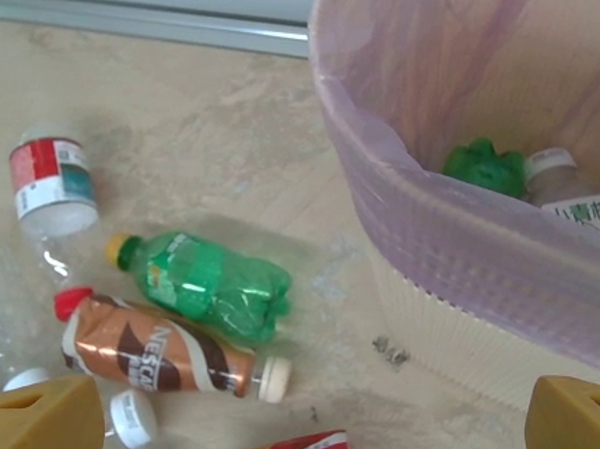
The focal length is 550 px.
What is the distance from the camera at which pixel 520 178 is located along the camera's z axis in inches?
16.53

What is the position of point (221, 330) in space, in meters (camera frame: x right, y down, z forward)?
(-0.057, 0.078, 0.408)

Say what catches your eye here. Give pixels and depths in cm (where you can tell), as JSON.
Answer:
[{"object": "pink bin", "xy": [494, 279], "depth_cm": 16.4}, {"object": "green bottle", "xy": [480, 167], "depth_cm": 40.9}, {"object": "white-capped bottle", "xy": [572, 210]}]

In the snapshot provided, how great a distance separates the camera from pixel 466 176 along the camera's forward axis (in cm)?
41.0

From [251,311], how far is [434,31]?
222 millimetres

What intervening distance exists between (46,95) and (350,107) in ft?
1.739

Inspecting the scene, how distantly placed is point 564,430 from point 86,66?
0.619m

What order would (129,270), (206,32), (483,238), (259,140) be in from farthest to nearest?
(206,32) > (259,140) > (129,270) > (483,238)

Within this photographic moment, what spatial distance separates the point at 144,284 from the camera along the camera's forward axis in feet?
1.393

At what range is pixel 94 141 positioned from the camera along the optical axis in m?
0.552

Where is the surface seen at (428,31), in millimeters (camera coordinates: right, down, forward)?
(74, -111, 310)

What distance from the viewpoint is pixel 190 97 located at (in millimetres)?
559

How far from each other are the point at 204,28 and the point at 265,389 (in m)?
0.398

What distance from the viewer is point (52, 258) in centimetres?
45.5

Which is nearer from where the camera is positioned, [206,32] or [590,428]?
[590,428]

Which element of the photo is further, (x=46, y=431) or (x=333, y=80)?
(x=333, y=80)

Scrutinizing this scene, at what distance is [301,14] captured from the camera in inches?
25.44

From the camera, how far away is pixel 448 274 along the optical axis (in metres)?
0.183
